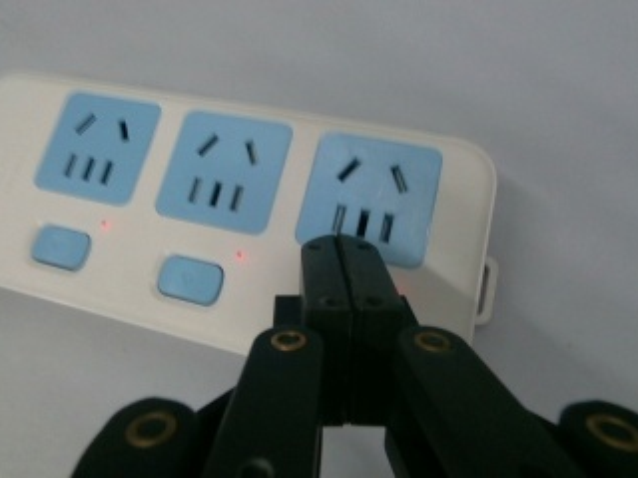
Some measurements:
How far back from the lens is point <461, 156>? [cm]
11.8 centimeters

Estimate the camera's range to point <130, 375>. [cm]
13.7 centimeters

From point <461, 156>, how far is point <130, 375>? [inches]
4.8 inches

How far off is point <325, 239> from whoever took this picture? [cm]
11.1 centimeters

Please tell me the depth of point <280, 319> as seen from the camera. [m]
0.087 meters

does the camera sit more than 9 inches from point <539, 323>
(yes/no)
No

